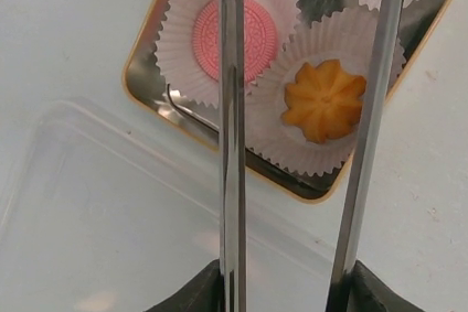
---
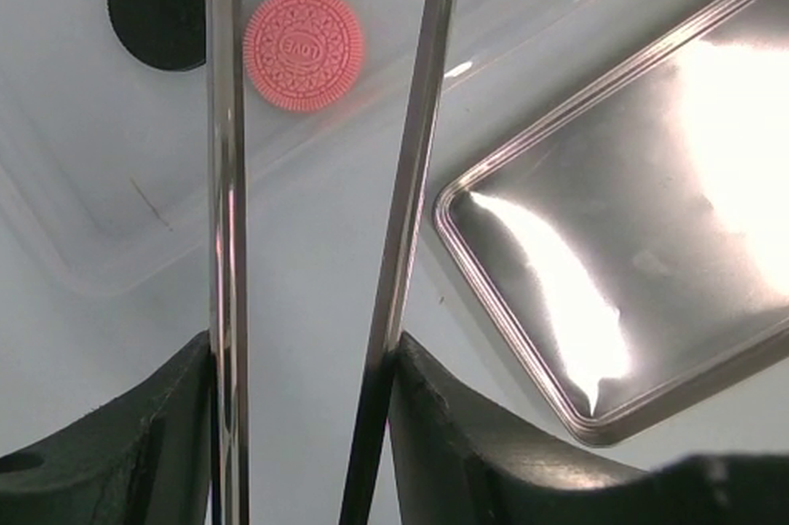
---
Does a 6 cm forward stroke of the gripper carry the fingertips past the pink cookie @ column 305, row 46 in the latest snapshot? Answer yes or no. no
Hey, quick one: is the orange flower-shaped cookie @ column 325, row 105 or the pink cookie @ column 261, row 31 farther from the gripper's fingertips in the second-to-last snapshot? the pink cookie
